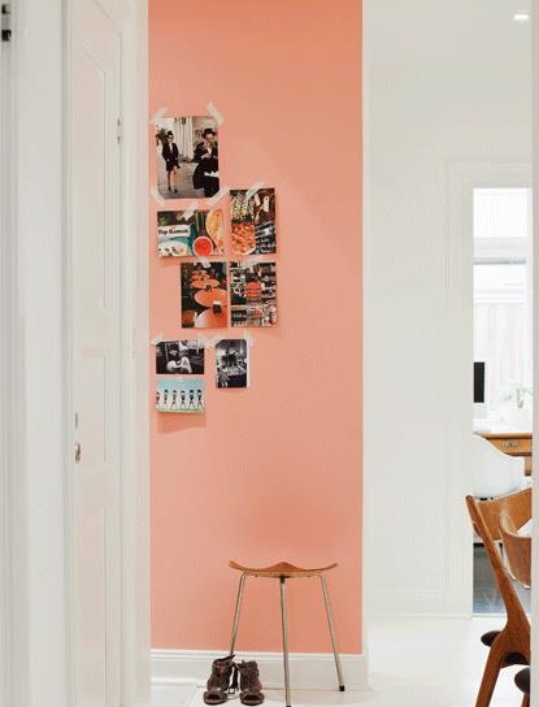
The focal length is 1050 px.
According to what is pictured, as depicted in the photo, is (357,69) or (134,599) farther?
(357,69)

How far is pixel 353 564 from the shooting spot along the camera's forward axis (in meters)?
4.11

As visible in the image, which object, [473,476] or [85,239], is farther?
[473,476]

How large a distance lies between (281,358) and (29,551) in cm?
217

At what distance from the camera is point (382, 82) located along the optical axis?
208 inches

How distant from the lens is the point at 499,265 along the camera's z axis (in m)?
7.72

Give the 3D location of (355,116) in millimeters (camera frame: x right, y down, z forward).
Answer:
(335, -926, 4116)

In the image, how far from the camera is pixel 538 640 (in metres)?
1.89

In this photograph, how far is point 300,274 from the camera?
4132 millimetres

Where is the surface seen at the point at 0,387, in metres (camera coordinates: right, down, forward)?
(-0.51, 0.07, 2.00)

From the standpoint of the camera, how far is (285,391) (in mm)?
4144

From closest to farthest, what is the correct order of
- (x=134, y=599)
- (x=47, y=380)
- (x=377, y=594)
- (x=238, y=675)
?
1. (x=47, y=380)
2. (x=134, y=599)
3. (x=238, y=675)
4. (x=377, y=594)

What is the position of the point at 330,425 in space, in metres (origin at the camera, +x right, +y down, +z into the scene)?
(0.24, 0.28, 4.12)

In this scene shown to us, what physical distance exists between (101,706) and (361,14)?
2735 mm

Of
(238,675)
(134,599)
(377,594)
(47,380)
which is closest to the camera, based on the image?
(47,380)

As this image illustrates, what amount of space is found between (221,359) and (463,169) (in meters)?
1.87

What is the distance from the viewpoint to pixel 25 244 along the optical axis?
207 centimetres

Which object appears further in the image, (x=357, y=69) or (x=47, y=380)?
(x=357, y=69)

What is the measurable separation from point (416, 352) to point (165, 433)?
161 cm

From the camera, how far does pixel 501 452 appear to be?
6362 mm

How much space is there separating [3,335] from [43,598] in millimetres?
574

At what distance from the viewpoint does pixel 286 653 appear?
3785 millimetres

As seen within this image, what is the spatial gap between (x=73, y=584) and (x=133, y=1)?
169cm
